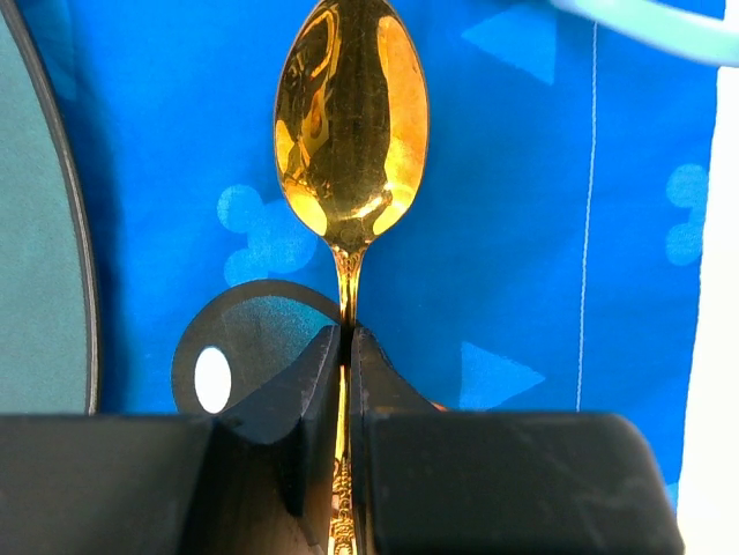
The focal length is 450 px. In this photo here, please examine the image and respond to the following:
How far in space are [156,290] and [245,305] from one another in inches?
1.14

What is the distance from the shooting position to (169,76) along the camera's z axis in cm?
13.7

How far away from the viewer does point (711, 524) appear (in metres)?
0.184

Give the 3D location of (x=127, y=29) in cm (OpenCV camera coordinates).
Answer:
(-7.1, -7.7, 13.4)

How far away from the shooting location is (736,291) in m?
0.167

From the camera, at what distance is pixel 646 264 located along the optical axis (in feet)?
0.528

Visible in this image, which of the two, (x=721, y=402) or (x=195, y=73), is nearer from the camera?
(x=195, y=73)

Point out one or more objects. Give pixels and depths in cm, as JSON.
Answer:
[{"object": "gold spoon", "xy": [350, 127], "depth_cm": 10.0}]

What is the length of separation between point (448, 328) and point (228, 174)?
9.0 cm

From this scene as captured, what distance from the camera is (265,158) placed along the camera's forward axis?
144 mm

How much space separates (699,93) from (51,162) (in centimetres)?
21.1

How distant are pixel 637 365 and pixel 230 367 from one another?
149 mm

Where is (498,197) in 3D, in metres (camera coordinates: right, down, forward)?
(0.045, -0.030, 0.153)

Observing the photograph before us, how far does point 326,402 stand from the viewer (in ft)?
0.338

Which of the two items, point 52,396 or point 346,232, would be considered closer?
point 346,232

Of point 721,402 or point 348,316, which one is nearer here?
point 348,316

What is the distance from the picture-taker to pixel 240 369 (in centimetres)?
15.4

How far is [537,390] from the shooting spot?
0.544 ft
